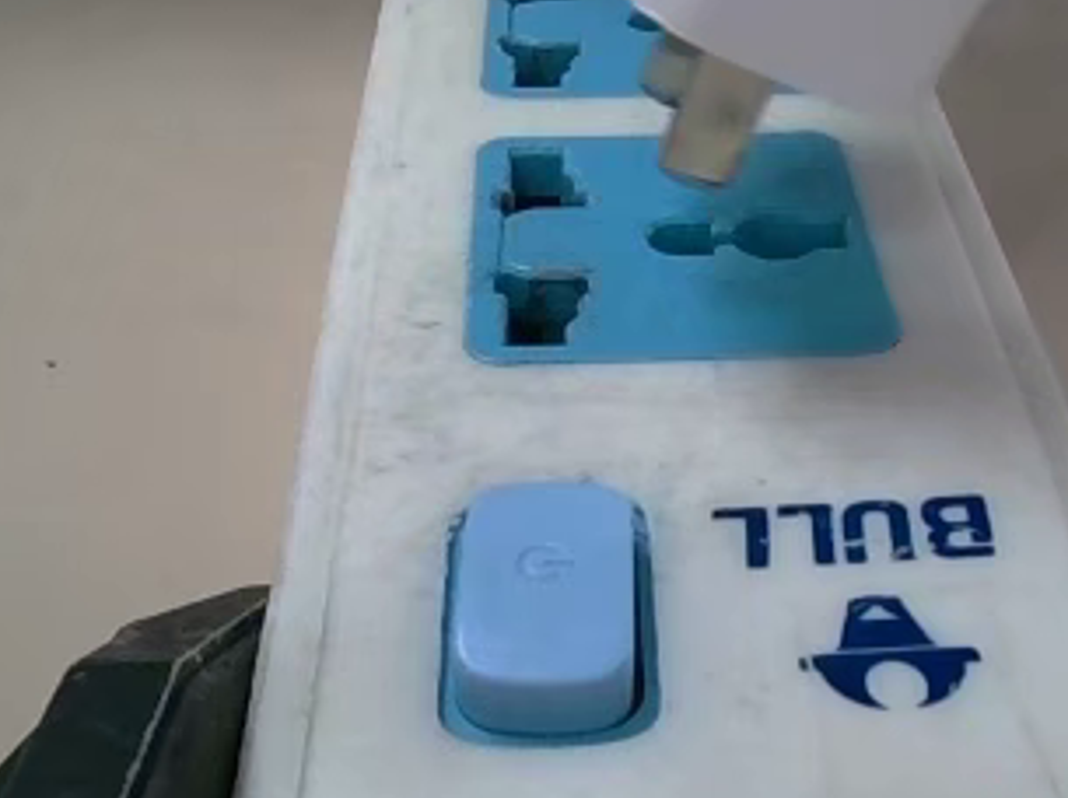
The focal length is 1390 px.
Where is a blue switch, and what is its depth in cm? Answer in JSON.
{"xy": [544, 582], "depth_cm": 7.8}
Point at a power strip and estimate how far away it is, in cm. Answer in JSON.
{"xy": [723, 740], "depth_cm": 7.5}
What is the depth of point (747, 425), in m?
0.091
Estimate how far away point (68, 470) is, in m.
0.139
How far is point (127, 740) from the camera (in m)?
0.070
